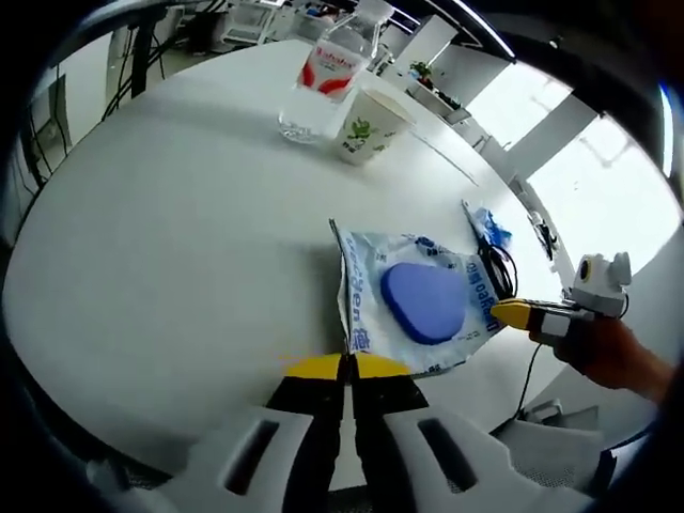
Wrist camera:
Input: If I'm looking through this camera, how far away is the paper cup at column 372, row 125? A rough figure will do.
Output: 199 millimeters
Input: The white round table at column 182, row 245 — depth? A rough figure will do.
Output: 114 millimeters
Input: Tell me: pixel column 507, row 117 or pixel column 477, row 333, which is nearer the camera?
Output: pixel column 477, row 333
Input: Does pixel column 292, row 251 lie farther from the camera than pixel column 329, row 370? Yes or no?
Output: yes
